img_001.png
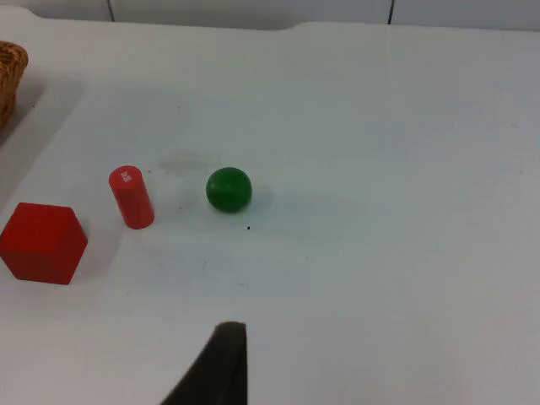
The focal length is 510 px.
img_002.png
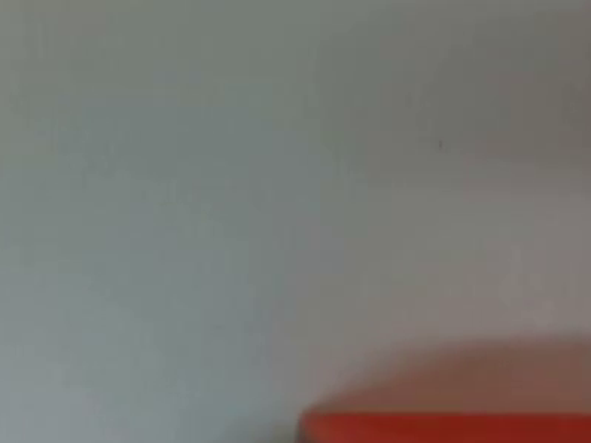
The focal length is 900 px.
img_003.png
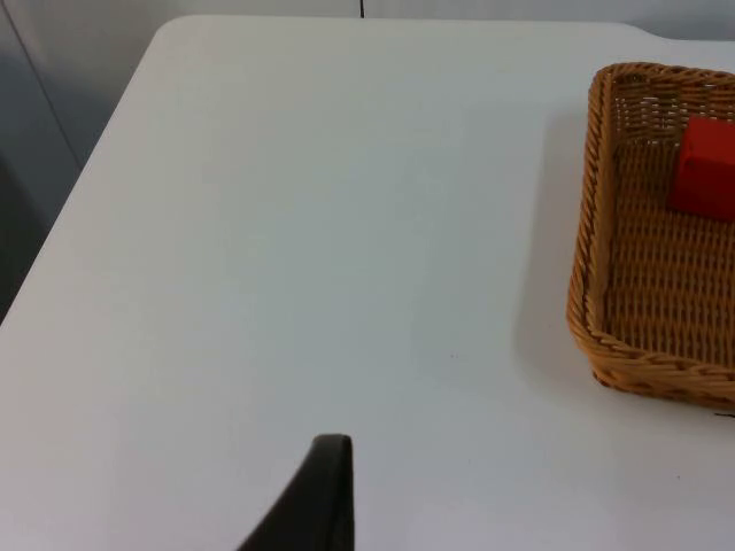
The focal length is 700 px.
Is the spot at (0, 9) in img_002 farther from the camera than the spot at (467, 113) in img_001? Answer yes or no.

No.

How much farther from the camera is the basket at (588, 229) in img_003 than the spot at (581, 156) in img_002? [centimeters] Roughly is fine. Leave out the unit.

32

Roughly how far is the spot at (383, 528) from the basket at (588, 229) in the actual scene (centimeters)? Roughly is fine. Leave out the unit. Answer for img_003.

22

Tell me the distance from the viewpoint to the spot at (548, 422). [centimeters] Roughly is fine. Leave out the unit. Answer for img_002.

12

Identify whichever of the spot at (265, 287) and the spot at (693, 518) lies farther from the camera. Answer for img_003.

spot at (265, 287)

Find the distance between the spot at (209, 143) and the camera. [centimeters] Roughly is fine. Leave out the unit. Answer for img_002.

12

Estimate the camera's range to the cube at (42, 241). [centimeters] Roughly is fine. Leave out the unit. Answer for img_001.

43

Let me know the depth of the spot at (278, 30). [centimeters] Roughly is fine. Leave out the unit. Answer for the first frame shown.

76

